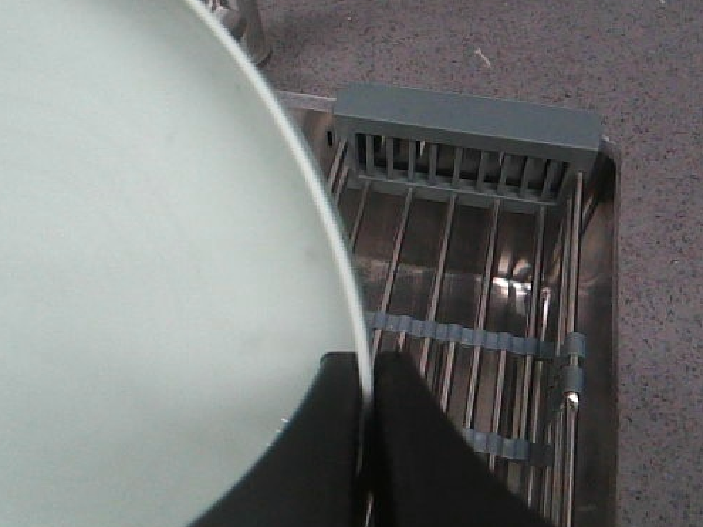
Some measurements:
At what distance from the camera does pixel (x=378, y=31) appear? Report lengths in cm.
~55.3 cm
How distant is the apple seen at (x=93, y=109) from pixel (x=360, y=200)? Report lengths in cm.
I can't see the apple here.
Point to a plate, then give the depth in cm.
(x=87, y=250), 15.6 cm
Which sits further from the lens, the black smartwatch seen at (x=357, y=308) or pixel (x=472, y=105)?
I don't see a black smartwatch.
